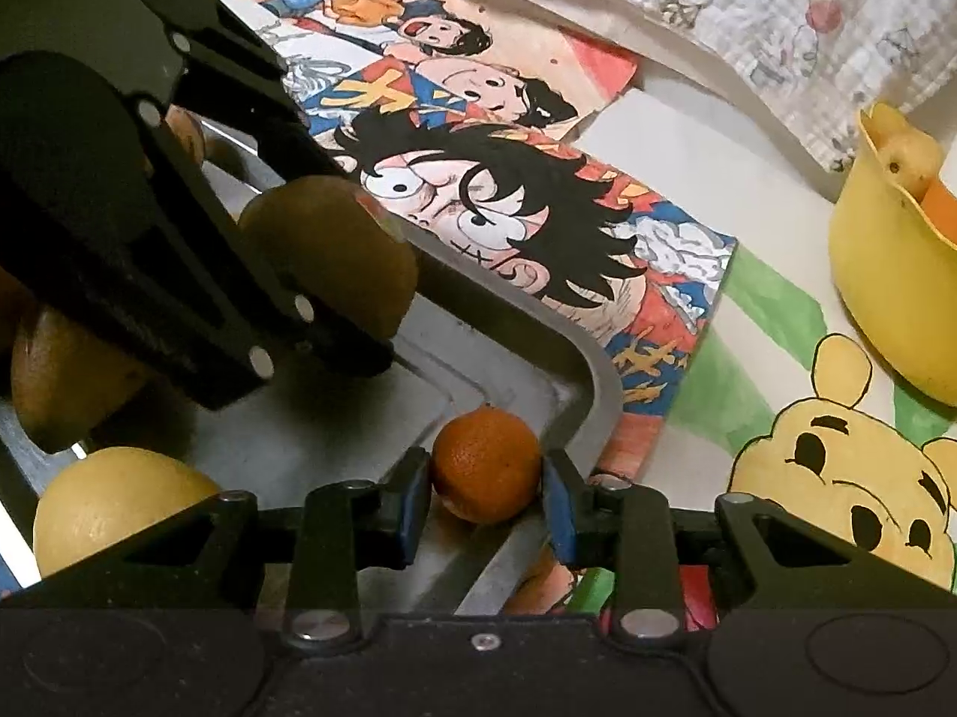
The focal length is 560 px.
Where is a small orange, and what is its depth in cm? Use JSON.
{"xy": [486, 466], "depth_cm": 14.4}
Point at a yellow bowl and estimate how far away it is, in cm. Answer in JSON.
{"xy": [923, 303], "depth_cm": 22.3}
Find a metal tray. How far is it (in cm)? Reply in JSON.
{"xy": [473, 340], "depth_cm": 22.3}
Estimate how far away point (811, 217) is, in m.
0.36
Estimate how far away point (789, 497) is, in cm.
20.8
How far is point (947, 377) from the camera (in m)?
0.23
